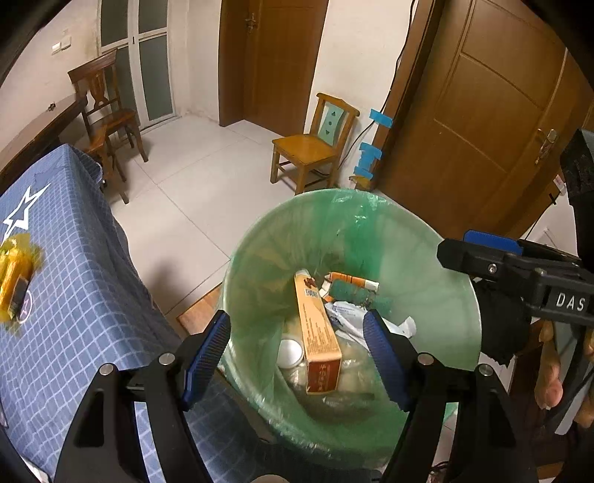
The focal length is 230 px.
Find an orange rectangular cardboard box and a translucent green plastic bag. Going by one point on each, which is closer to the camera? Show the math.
Orange rectangular cardboard box: pixel (317, 334), depth ≈ 19.0 cm
Translucent green plastic bag: pixel (427, 268), depth ≈ 22.5 cm
Comparison: 19.0 < 22.5
Closer to the camera: orange rectangular cardboard box
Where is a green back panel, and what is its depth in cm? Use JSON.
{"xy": [332, 126], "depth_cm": 99.2}
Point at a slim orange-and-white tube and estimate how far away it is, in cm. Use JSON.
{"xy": [353, 279], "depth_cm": 29.3}
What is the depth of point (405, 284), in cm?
25.5
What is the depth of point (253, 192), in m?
1.20
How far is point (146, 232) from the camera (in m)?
0.96
